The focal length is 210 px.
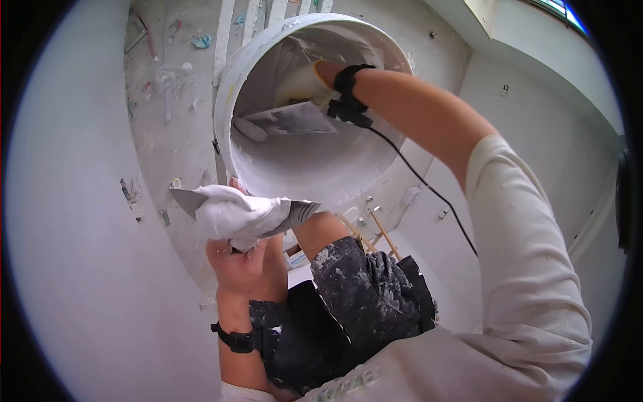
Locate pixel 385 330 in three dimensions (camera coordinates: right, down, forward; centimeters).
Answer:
(9.7, 18.7, 24.7)

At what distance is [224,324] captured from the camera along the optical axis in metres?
0.25

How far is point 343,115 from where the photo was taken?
0.30m

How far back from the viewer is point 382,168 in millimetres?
364

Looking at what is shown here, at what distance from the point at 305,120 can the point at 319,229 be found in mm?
194

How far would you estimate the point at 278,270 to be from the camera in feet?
1.65

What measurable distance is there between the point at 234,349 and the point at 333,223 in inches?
10.96

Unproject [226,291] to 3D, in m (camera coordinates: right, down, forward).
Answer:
(-0.128, 0.124, 0.247)

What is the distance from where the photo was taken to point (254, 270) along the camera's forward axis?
238mm

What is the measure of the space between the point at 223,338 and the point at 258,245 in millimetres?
170

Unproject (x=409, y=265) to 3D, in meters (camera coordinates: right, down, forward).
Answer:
(0.144, 0.099, 0.291)

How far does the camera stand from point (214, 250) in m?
0.21

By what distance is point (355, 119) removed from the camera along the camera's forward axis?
11.43 inches

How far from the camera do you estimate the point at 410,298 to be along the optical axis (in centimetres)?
26.9

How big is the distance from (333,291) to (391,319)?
0.10 meters

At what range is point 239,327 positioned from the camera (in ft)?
0.80
